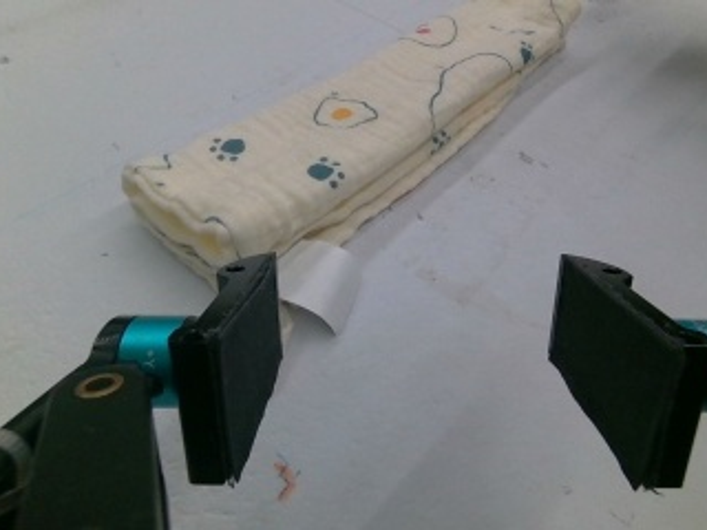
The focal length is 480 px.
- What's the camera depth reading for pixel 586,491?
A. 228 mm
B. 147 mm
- B.
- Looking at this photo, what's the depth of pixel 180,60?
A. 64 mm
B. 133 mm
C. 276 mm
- C.
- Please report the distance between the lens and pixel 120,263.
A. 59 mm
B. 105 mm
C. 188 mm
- C.
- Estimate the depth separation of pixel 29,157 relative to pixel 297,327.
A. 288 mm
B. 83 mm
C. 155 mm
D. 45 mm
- D.
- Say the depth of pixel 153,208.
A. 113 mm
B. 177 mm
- B.
